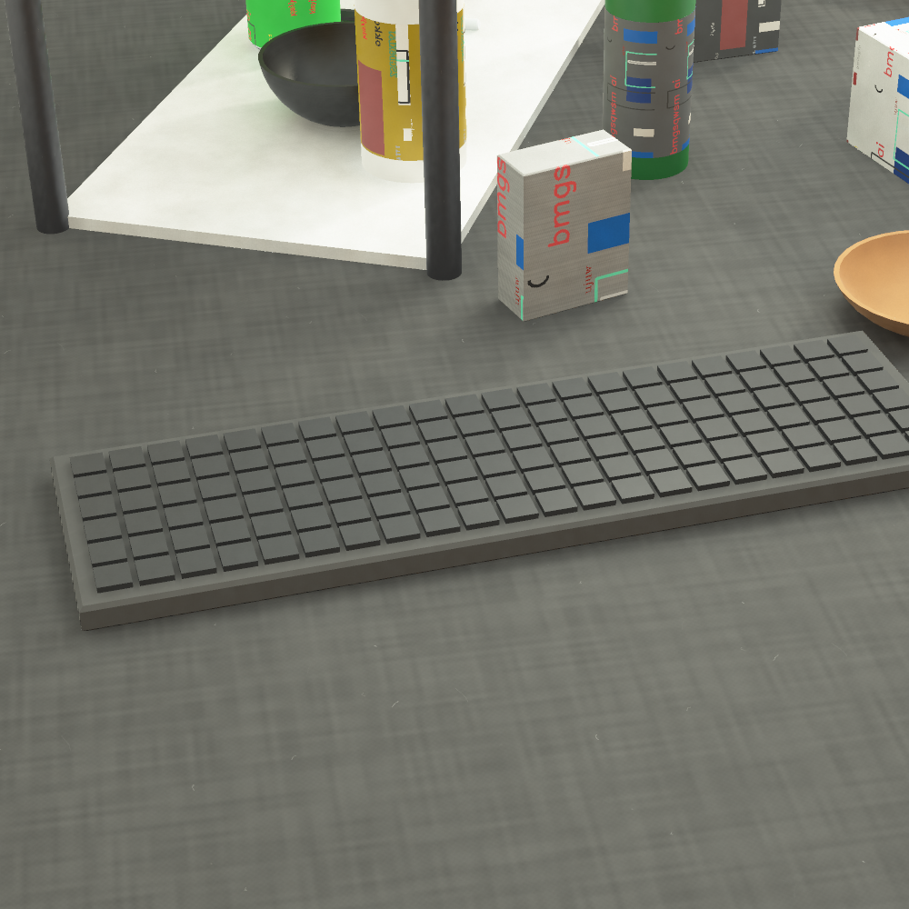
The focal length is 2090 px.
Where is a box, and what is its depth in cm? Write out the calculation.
Pixel: (563, 224)
Endpoints: (564, 139), (564, 310)
Size in the image = 310 − 139 = 171 px
True size ≈ 9.5 cm
Distance from the camera = focal length × true size / size in the image = 2090 × 9.5 / 171 = 116.1 cm
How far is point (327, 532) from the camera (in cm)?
96.7
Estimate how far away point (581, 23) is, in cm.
150.9
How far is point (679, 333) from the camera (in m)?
1.149
